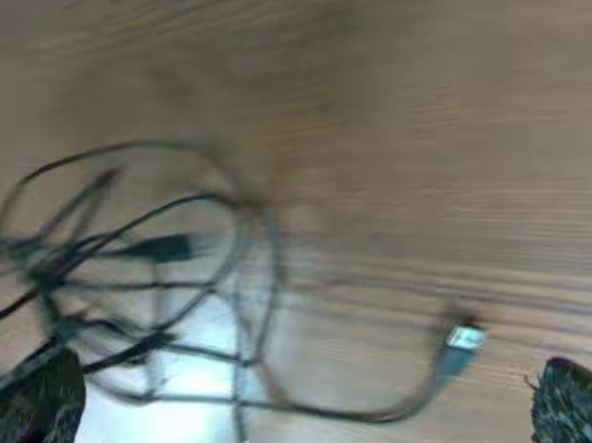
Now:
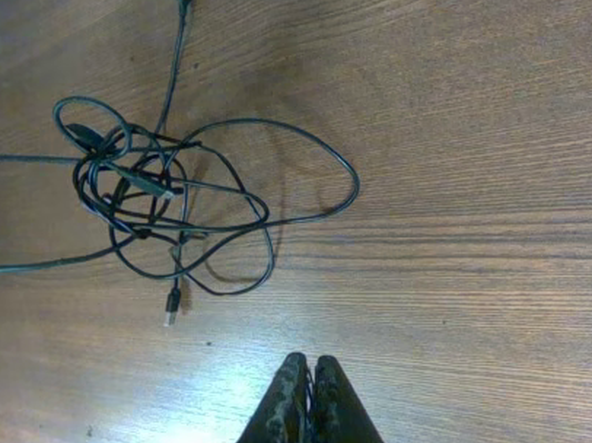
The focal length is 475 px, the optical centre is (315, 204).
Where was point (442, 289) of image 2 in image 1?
[493, 363]
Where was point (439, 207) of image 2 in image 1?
[501, 255]
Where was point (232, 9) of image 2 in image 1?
out of view
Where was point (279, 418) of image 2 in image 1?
on the gripper
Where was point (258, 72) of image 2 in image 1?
[234, 29]
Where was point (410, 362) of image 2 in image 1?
out of view
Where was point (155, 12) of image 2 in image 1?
out of view
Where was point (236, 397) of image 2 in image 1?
out of view
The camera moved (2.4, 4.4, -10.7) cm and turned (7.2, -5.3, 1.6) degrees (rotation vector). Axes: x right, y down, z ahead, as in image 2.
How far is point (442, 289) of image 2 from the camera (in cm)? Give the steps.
Same point in image 1: (493, 363)
Lens distortion: small
Corrected for the turn = (493, 363) rotated by (-7.2, 5.3, -1.6) degrees = (562, 435)
Disparity in y = 435 - 289 = 146 px
Pixels from centre = 435 - 204 = 231 px
Depth = (focal length * move down - pixels from centre * move ahead) / disparity = (475 * 4.4 - 231 * (-10.7)) / 146 = (2090 - (-2471.7)) / 146 = 4561.7 / 146 = 31.2 cm
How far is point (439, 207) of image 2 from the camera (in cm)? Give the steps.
Same point in image 1: (501, 255)
Lens distortion: small
Corrected for the turn = (501, 255) rotated by (-7.2, 5.3, -1.6) degrees = (561, 314)
Disparity in x = 561 - 439 = 122 px
Pixels from centre = 561 - 315 = 246 px
Depth = (focal length * move right - pixels from centre * move ahead) / disparity = (475 * 2.4 - 246 * (-10.7)) / 122 = (1140 - (-2632.2)) / 122 = 3772.2 / 122 = 30.9 cm
